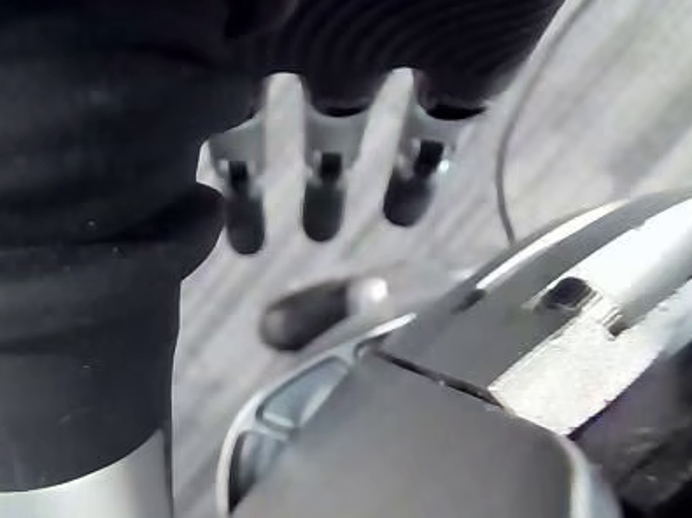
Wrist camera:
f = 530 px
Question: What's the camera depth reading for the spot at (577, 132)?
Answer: 21.7 inches

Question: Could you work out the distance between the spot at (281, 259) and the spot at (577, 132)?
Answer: 12.3 inches

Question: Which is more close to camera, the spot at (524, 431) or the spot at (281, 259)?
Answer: the spot at (524, 431)

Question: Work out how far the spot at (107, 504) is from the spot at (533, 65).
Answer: 22.8 inches

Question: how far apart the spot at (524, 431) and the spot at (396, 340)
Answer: 1.9 inches

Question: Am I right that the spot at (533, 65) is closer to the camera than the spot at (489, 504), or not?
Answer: no

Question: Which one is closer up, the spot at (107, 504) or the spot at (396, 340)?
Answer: the spot at (107, 504)

